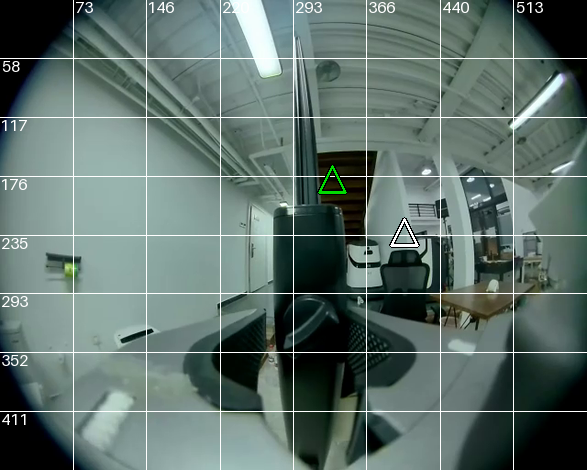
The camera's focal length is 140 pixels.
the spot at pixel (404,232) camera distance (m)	1.59
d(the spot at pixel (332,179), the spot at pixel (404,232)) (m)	1.54
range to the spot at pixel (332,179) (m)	2.45
